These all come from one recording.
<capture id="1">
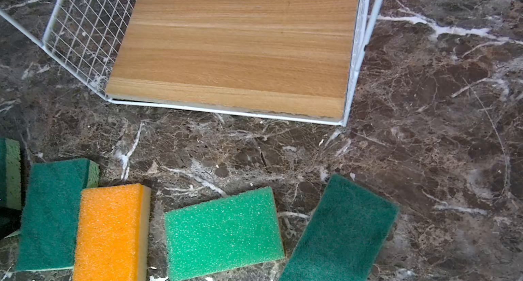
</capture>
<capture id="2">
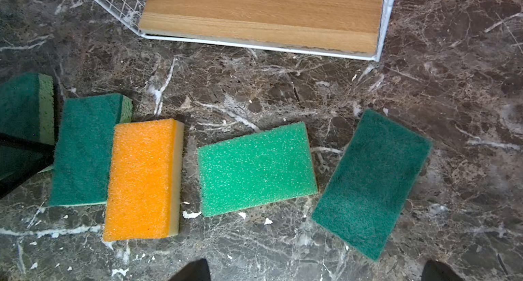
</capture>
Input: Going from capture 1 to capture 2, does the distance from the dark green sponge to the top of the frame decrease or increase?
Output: decrease
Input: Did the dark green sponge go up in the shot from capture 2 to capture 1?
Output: no
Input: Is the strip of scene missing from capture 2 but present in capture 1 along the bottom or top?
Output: top
